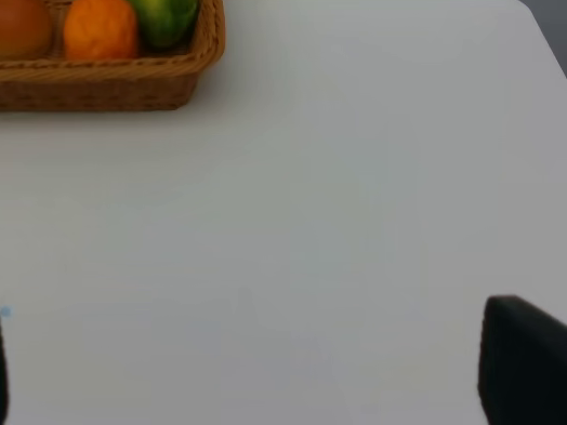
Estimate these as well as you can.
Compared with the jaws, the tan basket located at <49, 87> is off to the left.
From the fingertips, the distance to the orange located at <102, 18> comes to 41 centimetres.
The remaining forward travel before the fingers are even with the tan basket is 39 centimetres.
